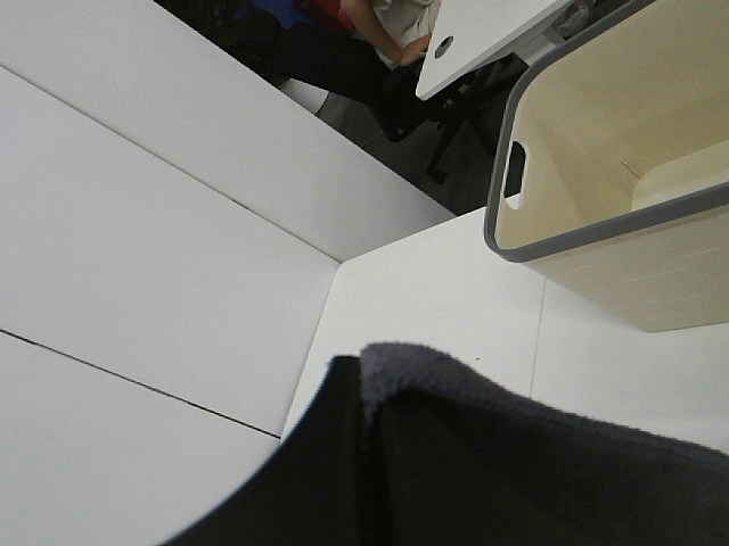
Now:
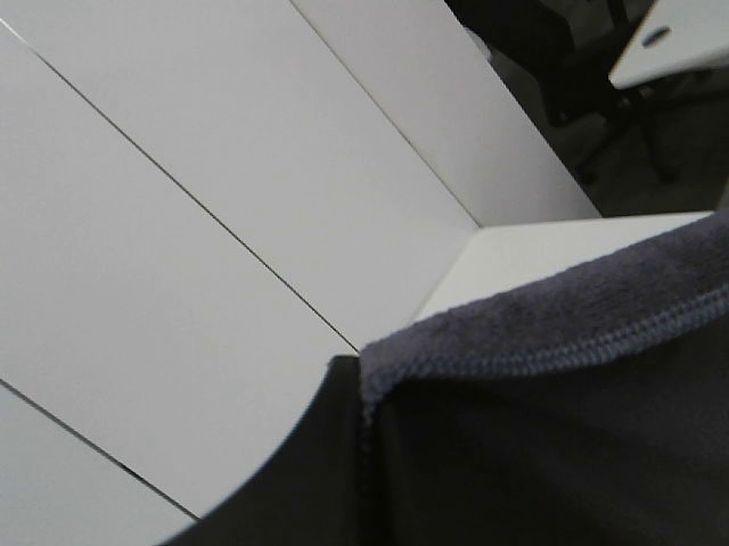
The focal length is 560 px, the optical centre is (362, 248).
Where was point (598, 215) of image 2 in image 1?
[450, 215]
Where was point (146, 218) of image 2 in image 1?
out of view
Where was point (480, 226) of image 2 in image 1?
[339, 261]
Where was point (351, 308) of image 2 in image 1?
[236, 388]
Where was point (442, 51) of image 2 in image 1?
[251, 110]
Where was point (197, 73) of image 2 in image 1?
out of view
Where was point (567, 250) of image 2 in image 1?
[416, 265]
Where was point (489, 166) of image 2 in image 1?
[332, 203]
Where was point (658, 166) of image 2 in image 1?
[493, 151]
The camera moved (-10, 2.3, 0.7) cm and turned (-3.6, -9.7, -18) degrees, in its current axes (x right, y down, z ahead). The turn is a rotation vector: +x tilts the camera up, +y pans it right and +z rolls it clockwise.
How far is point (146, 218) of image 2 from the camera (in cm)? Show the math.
Match in image 1: out of view, so can't triangulate
Estimated depth ≈ 98.2 cm
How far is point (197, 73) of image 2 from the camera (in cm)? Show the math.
Match in image 1: out of view, so can't triangulate
Estimated depth ≈ 102.2 cm
